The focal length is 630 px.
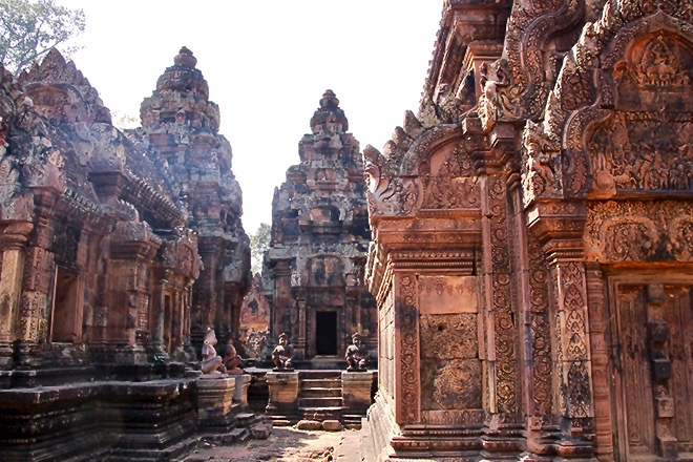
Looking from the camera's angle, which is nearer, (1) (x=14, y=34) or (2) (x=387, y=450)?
(2) (x=387, y=450)

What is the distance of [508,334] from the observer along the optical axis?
5.34m

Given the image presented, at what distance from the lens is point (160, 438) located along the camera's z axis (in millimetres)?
9797

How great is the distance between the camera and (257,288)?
34844mm

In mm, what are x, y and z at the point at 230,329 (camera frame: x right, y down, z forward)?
(-4271, 3614, 23359)

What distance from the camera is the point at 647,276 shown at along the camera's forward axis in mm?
5223

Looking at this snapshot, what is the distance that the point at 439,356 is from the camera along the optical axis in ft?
17.9

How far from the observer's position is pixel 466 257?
5.59m

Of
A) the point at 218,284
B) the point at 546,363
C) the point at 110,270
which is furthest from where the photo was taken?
the point at 218,284

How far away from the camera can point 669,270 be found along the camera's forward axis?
5.22 m

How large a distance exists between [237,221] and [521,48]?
20.6 meters

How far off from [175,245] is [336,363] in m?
9.50

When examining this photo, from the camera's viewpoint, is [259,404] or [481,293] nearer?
[481,293]

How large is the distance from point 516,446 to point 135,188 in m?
9.56

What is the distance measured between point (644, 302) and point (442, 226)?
1.77 metres

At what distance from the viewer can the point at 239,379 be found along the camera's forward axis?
1469cm

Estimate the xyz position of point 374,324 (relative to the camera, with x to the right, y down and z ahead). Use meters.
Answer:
(0.96, 3.24, 21.86)

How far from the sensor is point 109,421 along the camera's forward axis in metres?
9.70

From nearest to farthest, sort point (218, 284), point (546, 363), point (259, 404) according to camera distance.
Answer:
point (546, 363) → point (259, 404) → point (218, 284)

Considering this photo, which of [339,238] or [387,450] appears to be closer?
[387,450]

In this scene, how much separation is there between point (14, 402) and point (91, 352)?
3041 millimetres

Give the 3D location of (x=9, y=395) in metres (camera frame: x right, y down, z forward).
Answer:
(-4.00, 1.95, 7.54)

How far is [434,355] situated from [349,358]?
11.4 m
